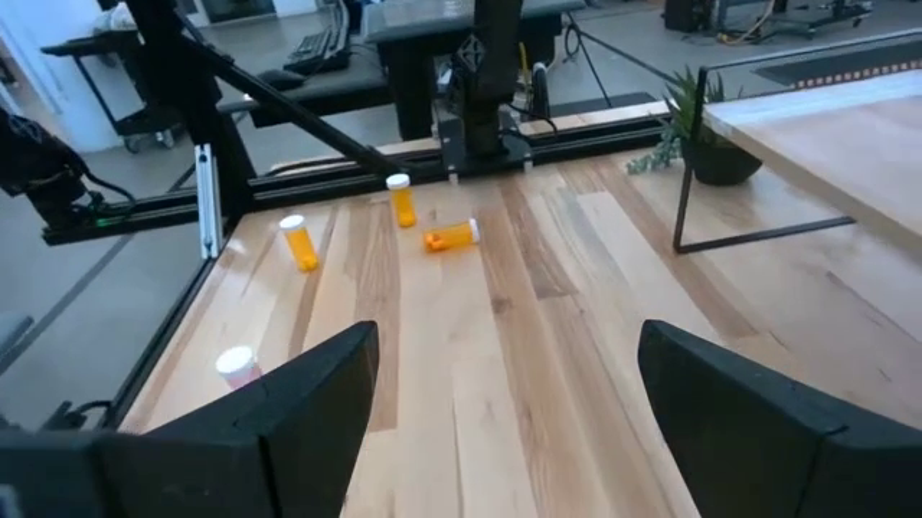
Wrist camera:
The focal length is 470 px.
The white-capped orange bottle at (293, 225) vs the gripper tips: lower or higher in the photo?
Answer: Higher
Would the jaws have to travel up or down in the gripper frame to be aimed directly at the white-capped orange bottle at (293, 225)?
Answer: Down
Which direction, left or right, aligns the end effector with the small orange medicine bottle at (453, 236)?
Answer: Left
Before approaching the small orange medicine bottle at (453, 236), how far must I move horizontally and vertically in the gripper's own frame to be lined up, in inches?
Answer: 1 inch to the left and 4 inches down
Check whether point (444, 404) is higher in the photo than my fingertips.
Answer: No
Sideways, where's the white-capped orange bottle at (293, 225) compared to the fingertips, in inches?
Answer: 8 inches to the left
